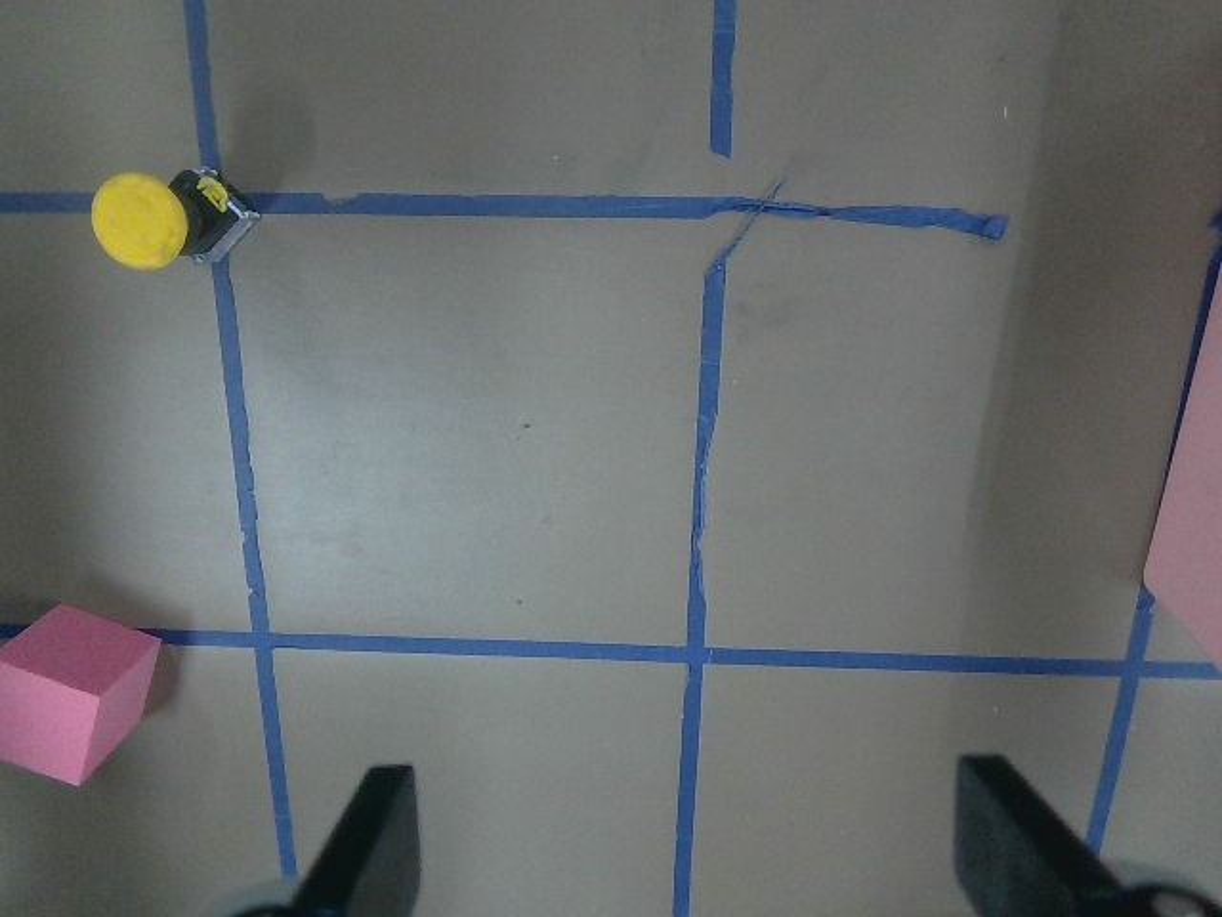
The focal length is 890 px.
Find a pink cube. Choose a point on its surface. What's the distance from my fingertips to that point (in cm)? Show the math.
Where the fingertips would meet: at (680, 781), depth ≈ 16.0 cm
Pink cube: at (73, 669), depth ≈ 45.9 cm
Ahead = object depth − fingertip depth = 45.9 − 16.0 = 29.9 cm
Right of the fingertips ≈ -29.3 cm
Down from the fingertips ≈ 5.0 cm
Distance = √(ahead² + right² + down²) = √(29.9² + (-29.3)² + 5.0²) = 42.2 cm
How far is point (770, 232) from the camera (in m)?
0.420
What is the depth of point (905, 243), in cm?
41.9
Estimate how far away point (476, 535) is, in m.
0.470
